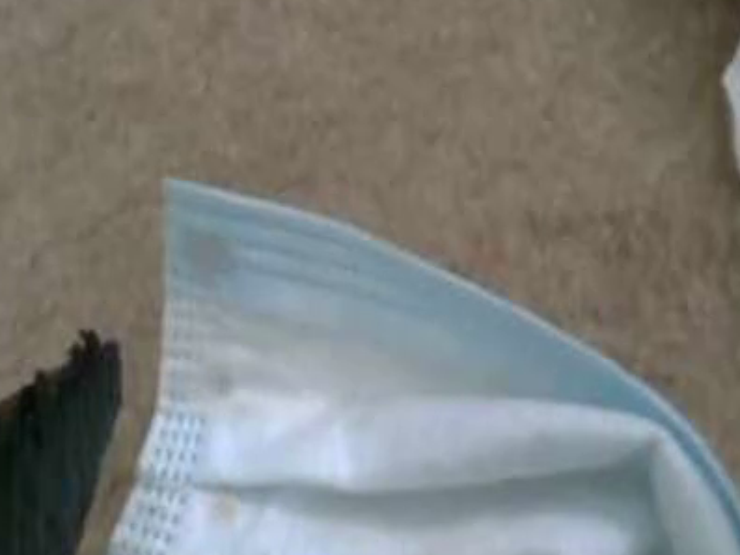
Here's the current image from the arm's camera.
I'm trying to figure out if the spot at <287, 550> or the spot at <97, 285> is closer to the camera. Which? the spot at <287, 550>
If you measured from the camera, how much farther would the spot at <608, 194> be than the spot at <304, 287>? 2.3 centimeters
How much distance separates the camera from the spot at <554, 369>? 12.5 centimeters
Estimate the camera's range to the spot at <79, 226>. 17.4 centimeters
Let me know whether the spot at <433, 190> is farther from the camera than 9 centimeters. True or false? true
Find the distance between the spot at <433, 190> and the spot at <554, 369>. 4.8 centimeters
